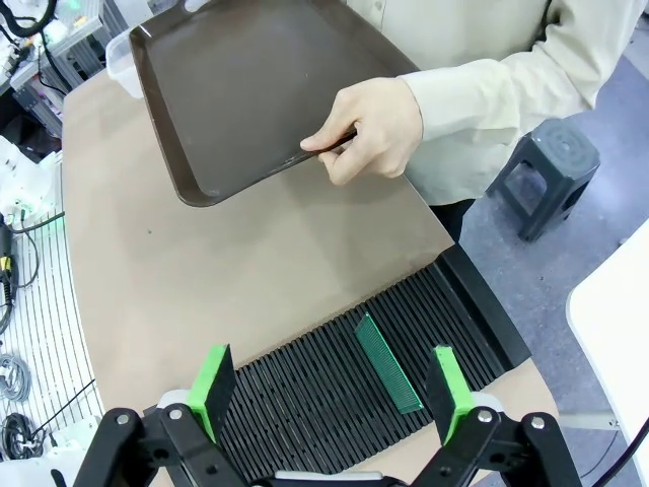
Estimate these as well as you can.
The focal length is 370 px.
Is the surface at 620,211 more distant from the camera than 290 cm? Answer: no
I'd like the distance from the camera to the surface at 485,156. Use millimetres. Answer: around 526 mm
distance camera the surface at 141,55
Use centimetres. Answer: around 47.5 cm
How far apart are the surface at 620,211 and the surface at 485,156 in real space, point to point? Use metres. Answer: around 1.466 m
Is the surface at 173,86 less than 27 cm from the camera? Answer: no
